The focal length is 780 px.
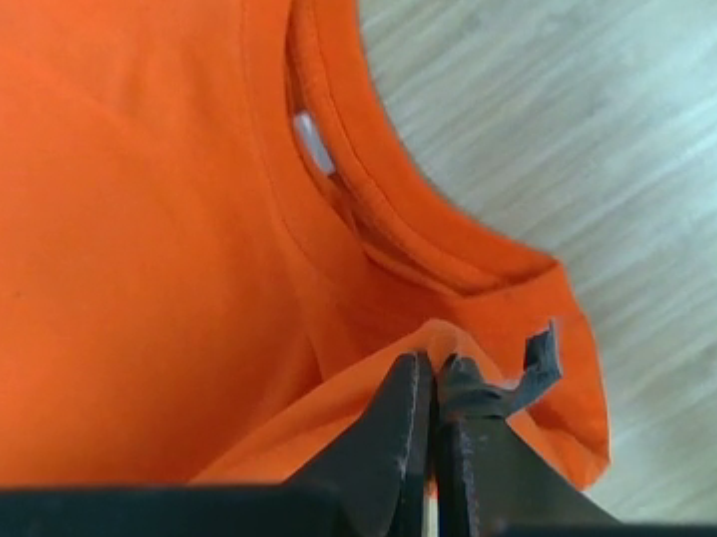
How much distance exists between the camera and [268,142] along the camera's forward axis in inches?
12.25

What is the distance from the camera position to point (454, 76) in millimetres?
297

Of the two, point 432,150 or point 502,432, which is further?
point 432,150

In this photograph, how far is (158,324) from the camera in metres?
0.343

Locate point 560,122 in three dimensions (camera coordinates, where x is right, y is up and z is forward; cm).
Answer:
(7.7, 5.6, 29.2)

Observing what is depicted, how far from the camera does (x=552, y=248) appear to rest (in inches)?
11.91

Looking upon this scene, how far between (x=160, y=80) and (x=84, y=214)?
0.215 ft

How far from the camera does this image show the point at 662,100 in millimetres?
283

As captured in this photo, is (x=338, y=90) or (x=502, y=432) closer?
(x=502, y=432)

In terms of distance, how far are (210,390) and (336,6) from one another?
16.8cm

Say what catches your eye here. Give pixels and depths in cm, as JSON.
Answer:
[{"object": "round collar", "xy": [332, 104], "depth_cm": 30.7}]

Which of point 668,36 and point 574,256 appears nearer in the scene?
point 668,36

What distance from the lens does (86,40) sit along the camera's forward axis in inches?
12.73

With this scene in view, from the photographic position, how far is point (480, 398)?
118mm

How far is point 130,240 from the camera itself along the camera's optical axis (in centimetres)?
33.8

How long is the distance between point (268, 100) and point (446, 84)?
0.069 metres

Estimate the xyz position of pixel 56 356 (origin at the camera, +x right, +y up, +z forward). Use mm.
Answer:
(-130, -39, 357)

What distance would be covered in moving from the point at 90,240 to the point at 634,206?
223 millimetres
